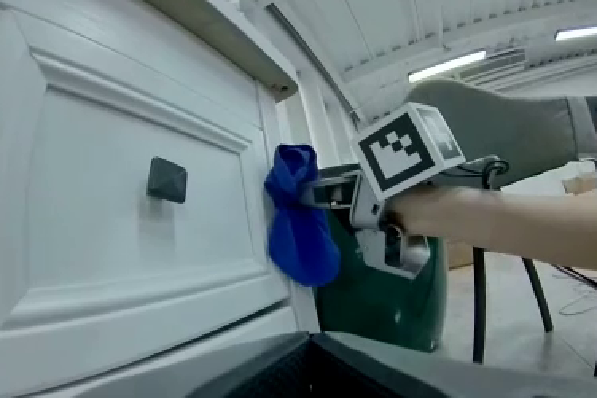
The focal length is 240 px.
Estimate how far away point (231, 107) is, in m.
0.262
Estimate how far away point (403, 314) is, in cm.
70.8
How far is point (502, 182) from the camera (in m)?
0.375
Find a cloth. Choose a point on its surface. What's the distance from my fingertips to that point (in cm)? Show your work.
Where the fingertips would meet: at (324, 328), depth ≈ 11.0 cm
Cloth: at (300, 228), depth ≈ 28.2 cm
Forward = object depth - fingertip depth = 28.2 - 11.0 = 17.2 cm
Right of the fingertips ≈ -1.7 cm
Down from the fingertips ≈ -4.1 cm
Distance = sqrt(forward^2 + right^2 + down^2) = sqrt(17.2^2 + (-1.7)^2 + (-4.1)^2) = 17.8 cm
